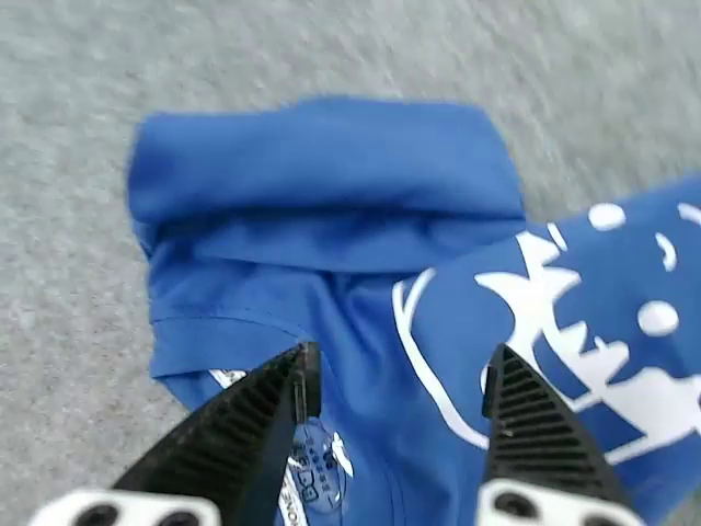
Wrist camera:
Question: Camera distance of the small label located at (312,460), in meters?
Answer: 0.168 metres

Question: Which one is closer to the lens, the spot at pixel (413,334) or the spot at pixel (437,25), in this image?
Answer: the spot at pixel (413,334)

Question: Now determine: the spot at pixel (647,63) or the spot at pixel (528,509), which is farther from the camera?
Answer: the spot at pixel (647,63)

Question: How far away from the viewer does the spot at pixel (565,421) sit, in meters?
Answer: 0.093 metres

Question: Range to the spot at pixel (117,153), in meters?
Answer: 0.187 metres

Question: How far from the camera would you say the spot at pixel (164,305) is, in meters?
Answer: 0.179 metres

